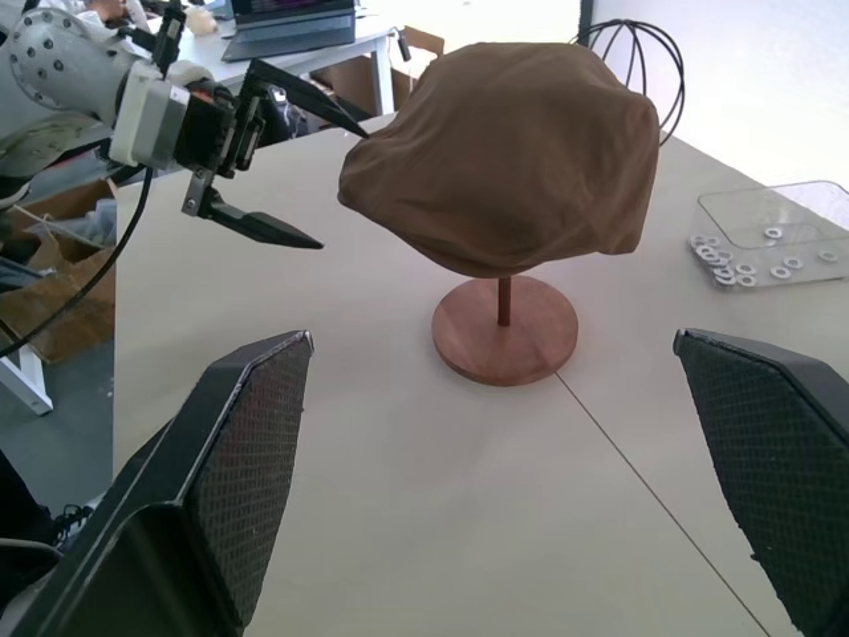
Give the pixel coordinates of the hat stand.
(504, 331)
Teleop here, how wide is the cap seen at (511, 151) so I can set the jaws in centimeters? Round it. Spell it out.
twenty-one centimetres
